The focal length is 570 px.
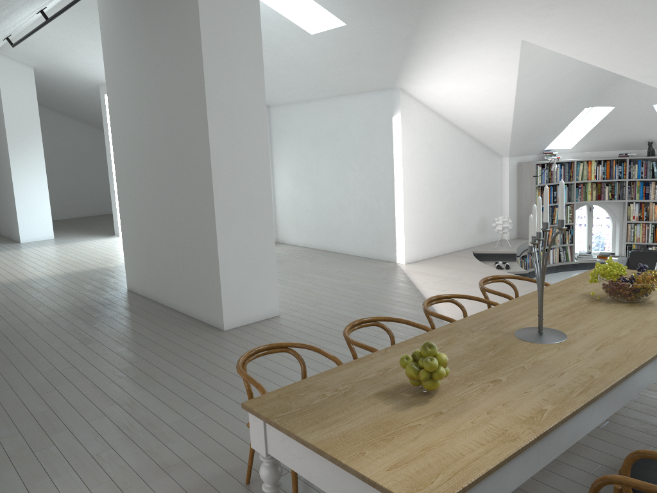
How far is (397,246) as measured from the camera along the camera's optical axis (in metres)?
8.71

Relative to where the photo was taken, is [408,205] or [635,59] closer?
[635,59]

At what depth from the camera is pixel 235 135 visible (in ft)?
19.0

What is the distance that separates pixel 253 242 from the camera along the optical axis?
6.05m

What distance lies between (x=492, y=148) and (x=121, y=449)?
791 cm

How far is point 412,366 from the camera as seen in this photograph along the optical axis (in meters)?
2.38

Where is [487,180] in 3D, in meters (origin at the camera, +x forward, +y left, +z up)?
(9.85, -2.76, 0.84)

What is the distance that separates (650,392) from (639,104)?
668 centimetres

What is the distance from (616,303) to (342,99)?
21.1 feet

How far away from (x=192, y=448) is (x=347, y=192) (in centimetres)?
625

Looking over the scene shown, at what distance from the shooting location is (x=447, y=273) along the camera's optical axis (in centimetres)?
790

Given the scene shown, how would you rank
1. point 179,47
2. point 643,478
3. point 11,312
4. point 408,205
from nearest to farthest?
point 643,478, point 179,47, point 11,312, point 408,205

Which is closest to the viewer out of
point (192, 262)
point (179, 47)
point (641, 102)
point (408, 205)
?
point (179, 47)

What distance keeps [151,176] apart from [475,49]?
13.4 feet

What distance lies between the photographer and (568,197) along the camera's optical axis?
1043 centimetres

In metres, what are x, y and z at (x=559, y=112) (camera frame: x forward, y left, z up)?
(8.88, -3.61, 1.82)

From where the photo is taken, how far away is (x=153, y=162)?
669cm

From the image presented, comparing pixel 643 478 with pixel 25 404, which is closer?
pixel 643 478

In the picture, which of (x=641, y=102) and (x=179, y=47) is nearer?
(x=179, y=47)

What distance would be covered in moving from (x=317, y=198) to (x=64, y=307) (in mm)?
4533

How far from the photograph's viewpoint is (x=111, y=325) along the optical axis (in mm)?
6293

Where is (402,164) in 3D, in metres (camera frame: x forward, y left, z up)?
(8.42, -1.10, 0.96)

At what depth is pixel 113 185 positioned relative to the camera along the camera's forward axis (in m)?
12.7
